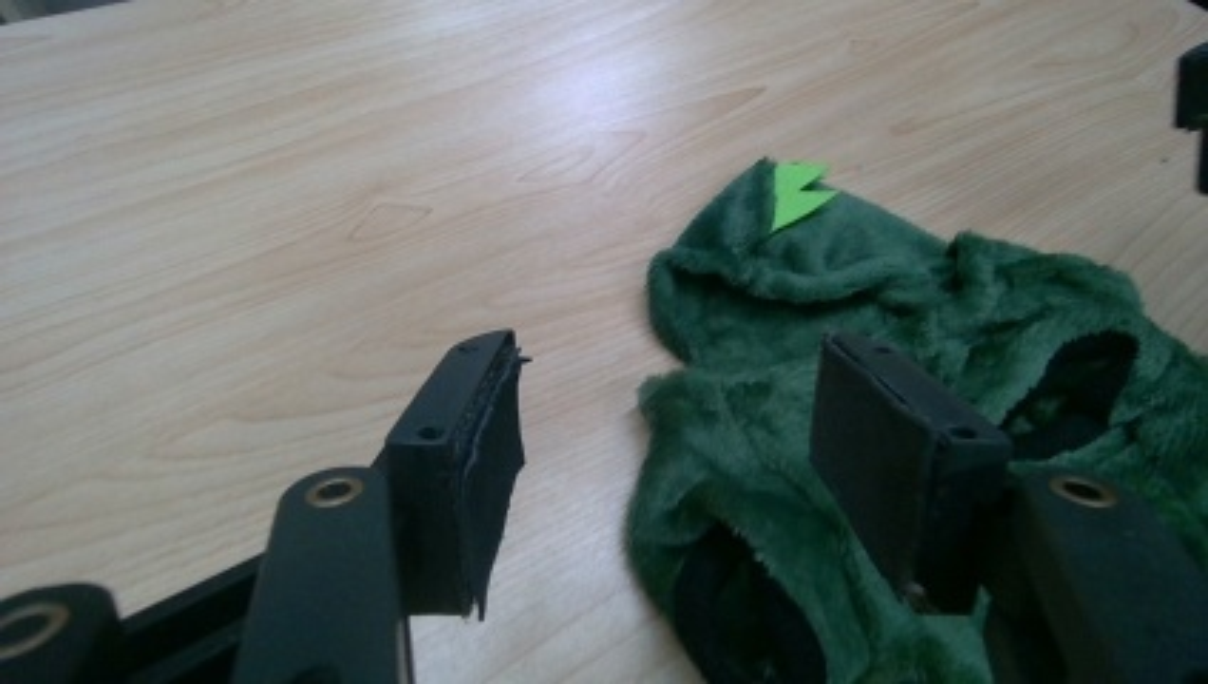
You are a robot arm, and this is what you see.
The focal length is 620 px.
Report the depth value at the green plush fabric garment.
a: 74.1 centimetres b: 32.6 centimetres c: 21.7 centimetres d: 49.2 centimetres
c
